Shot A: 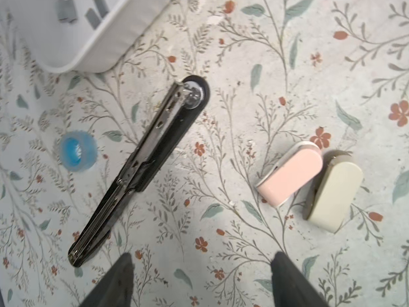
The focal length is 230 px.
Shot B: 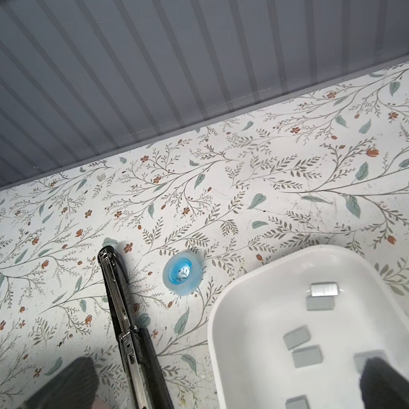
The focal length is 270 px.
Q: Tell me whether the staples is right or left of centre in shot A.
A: Left.
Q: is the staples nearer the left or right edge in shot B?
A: Right.
